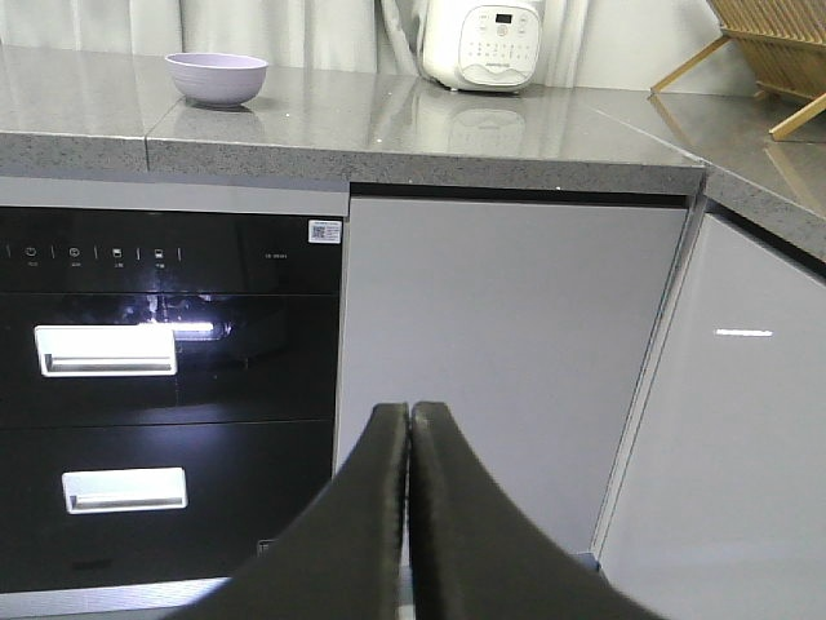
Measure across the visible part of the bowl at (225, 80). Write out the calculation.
True size ≈ 11.6 cm
Endpoints: (173, 80), (263, 80)
Apparent size = 263 - 173 = 90 px
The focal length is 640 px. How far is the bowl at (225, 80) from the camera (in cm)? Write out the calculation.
Depth = focal length · true size / apparent size = 640 · 11.6 / 90 = 82.5 cm
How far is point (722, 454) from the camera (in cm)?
81.7
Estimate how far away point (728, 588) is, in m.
0.802
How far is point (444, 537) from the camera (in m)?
0.076
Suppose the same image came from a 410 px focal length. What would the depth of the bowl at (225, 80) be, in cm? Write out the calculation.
Depth = focal length · true size / apparent size = 410 · 11.6 / 90 = 52.8 cm
